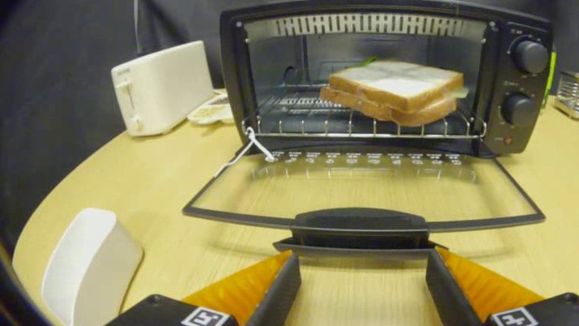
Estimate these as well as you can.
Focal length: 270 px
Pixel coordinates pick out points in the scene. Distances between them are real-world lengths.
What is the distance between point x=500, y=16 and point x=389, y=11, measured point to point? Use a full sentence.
Measured point to point, point x=500, y=16 and point x=389, y=11 are 10.2 centimetres apart.
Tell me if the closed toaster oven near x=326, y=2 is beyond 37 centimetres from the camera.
I don't see any closed toaster oven in this image.
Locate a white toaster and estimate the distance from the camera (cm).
x=162, y=86, 40.6 centimetres
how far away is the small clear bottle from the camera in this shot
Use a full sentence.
I don't see the small clear bottle anywhere in the frame.
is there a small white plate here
yes
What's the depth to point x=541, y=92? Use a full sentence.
In this image, the depth of point x=541, y=92 is roughly 16.1 centimetres.
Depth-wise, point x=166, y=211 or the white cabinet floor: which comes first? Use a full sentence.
I can't tell, because I don't see any white cabinet floor.
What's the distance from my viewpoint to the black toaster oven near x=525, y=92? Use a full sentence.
The black toaster oven near x=525, y=92 sits 16.8 centimetres from the camera.
